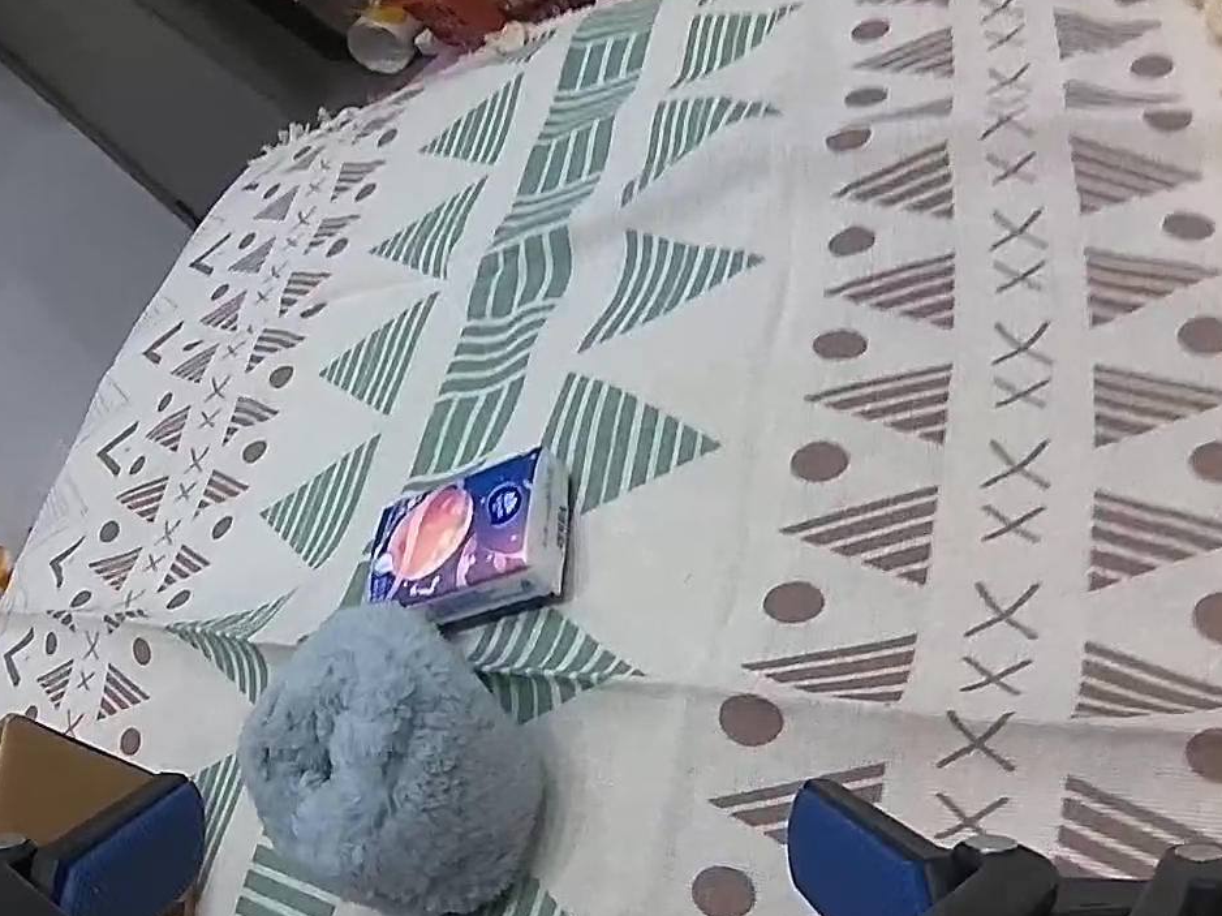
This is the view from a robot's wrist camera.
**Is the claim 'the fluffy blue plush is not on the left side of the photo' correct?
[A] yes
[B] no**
[B]

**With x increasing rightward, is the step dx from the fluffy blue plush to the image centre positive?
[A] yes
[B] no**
[A]

